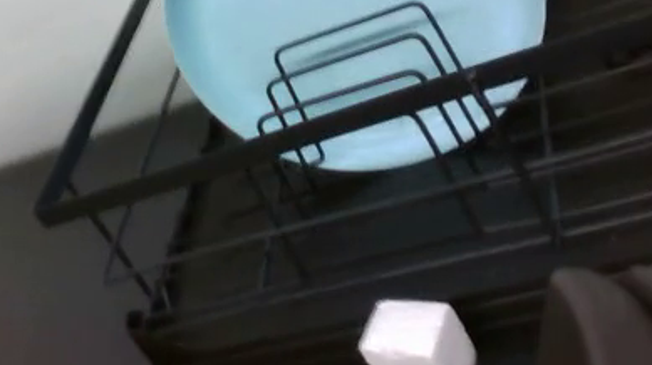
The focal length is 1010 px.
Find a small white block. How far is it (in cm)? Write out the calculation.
Position in the image: (418, 349)
Endpoints: (361, 343), (474, 356)
Size in the image = sqrt((474 - 361)^2 + (356 - 343)^2) = 114 px
Real size: about 4.8 cm
Distance from the camera = focal length * real size / size in the image = 1010 * 4.8 / 114 = 42.5 cm
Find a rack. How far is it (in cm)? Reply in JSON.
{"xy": [610, 166], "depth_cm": 46.3}
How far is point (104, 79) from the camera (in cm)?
54.6
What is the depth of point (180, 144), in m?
0.668
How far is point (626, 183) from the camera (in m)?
0.451
